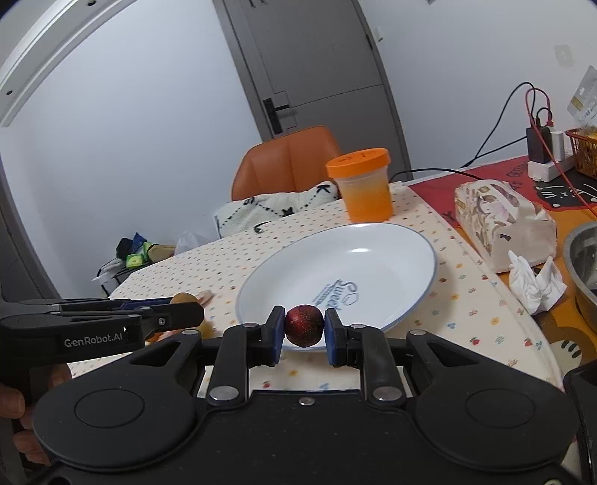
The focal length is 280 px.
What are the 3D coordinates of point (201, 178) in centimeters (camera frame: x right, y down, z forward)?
(-70.1, -45.1, 173.2)

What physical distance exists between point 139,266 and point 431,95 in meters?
2.07

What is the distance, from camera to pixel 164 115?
1534 mm

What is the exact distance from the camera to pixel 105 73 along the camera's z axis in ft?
4.37

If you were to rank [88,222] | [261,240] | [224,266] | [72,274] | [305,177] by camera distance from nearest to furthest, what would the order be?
[224,266] → [261,240] → [305,177] → [88,222] → [72,274]

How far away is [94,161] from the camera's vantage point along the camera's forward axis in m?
1.60

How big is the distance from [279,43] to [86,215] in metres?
1.97

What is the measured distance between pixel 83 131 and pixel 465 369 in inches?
96.24

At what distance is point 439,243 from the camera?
12.27 inches

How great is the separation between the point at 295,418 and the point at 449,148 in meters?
1.36

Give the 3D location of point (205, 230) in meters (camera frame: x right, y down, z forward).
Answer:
(-0.717, -0.114, 1.877)

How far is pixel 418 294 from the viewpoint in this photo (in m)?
0.21

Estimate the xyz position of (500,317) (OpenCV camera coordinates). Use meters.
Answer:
(0.160, 0.059, 0.185)

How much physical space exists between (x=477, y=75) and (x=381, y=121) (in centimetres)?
95.7

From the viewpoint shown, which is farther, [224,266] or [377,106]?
[377,106]

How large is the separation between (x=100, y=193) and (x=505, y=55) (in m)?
2.50

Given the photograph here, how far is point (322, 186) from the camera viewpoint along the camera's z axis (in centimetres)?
87.2

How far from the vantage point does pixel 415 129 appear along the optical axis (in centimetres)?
142.4

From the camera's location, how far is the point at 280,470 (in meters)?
0.04

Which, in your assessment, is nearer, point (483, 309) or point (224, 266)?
point (483, 309)

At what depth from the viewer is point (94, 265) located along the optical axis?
1954 millimetres

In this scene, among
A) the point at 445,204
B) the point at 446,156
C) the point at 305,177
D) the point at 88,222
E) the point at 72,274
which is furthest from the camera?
the point at 72,274

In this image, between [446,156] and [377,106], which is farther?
[377,106]
